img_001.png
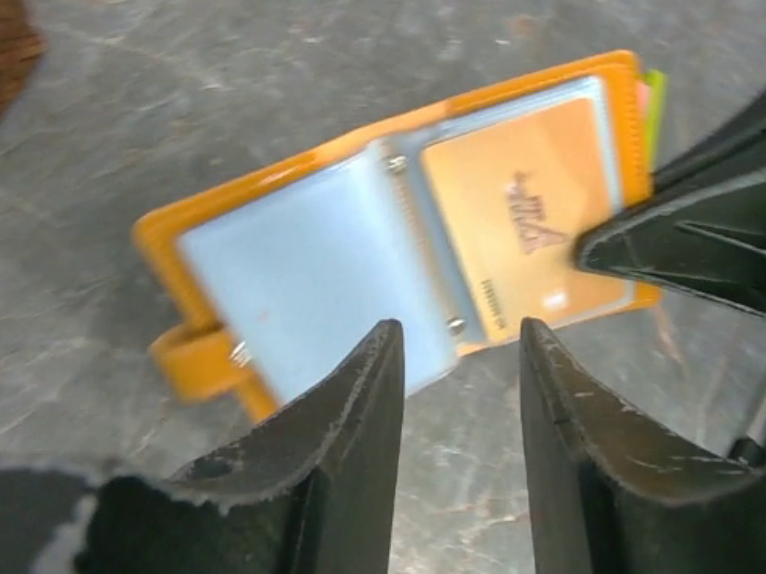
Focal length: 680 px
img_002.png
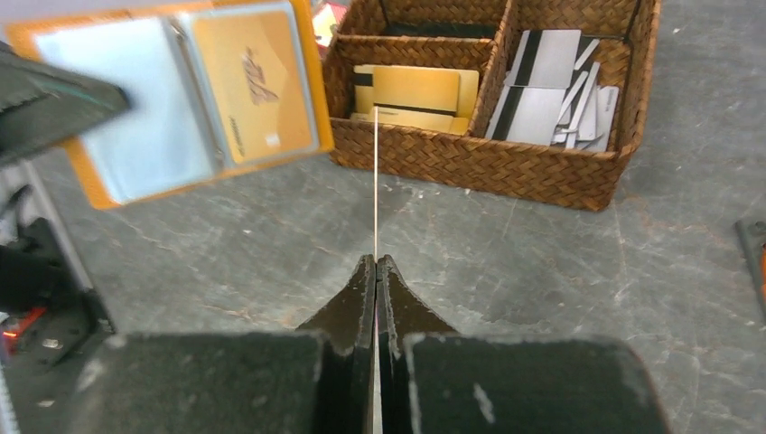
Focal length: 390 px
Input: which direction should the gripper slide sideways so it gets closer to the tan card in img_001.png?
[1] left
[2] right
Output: [2]
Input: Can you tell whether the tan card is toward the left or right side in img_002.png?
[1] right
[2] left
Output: [2]
